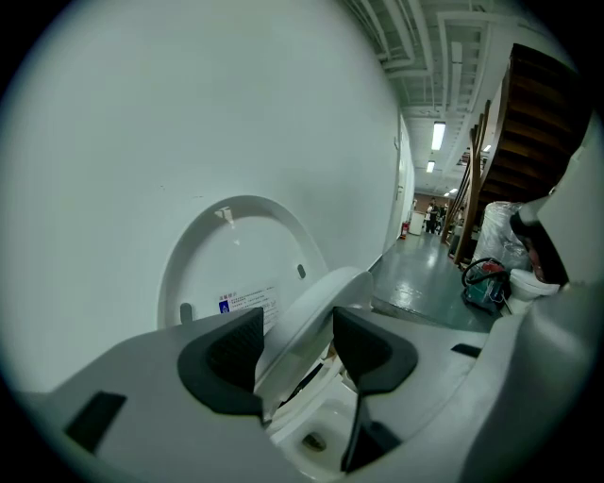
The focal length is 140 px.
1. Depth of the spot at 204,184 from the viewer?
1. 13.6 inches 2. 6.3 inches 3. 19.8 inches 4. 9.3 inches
4
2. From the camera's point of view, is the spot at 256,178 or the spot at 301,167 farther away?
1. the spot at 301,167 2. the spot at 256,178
1
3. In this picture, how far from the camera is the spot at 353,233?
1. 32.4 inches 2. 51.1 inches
1
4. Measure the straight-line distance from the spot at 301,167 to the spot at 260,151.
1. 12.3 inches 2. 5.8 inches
2
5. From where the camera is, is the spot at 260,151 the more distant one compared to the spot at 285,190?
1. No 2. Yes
1
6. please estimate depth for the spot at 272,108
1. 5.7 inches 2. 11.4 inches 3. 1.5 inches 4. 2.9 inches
2
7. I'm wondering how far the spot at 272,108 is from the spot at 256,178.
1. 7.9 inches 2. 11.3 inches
1
